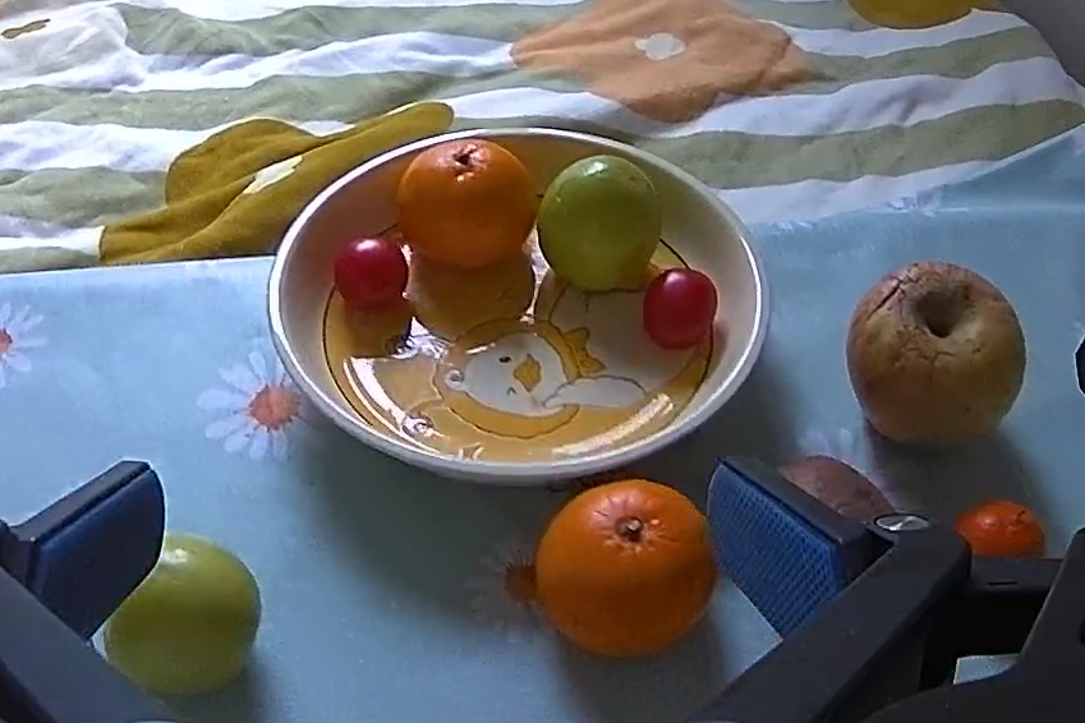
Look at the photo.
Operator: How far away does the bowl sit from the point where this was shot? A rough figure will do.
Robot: 38 cm
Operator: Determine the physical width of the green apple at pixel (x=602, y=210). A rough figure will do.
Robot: 5 cm
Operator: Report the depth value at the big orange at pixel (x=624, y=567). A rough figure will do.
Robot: 27 cm
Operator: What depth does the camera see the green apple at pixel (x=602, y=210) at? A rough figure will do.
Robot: 38 cm
